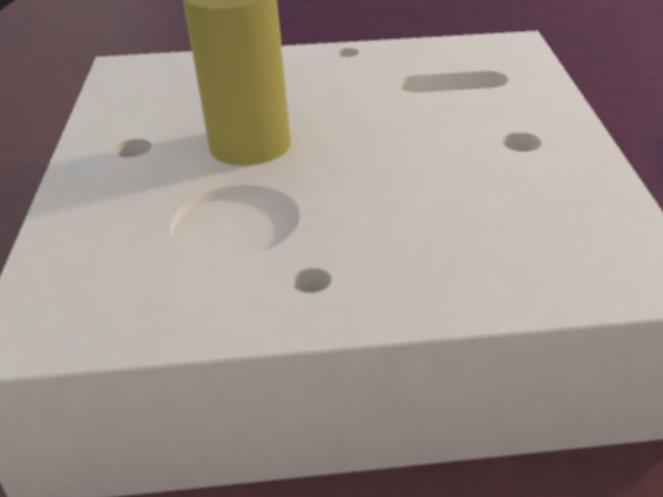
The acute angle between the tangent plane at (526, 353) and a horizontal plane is 90°.
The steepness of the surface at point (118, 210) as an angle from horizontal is 0°.
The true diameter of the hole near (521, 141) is 1.3 cm.
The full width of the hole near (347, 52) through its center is 0.9 cm.
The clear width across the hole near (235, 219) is 3.8 cm.
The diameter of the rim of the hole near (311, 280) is 1.0 cm.
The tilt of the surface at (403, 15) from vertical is 90°.
